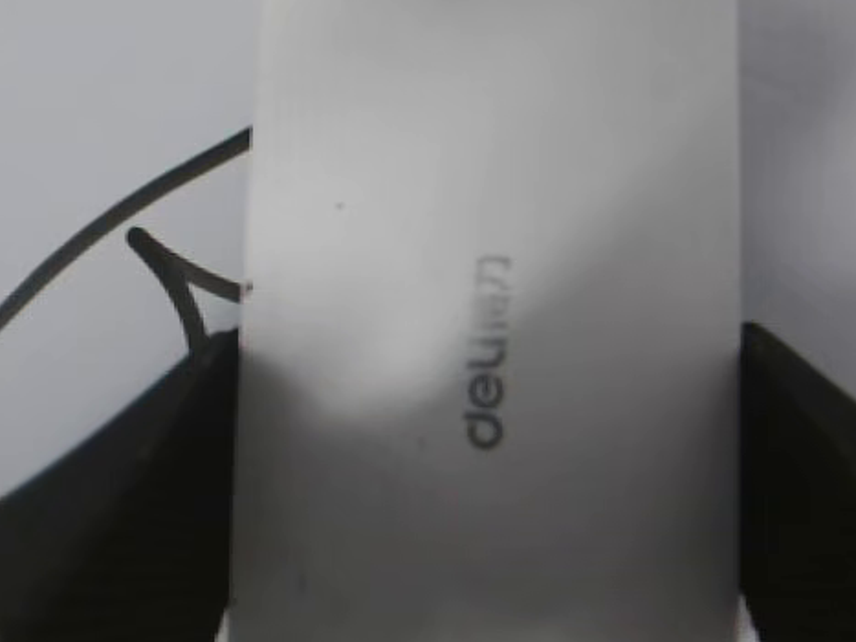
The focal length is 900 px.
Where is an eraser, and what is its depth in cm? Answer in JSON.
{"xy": [488, 252], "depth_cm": 10.4}
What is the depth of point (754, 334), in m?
0.11
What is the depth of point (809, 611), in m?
0.09
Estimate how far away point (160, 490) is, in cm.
8.6
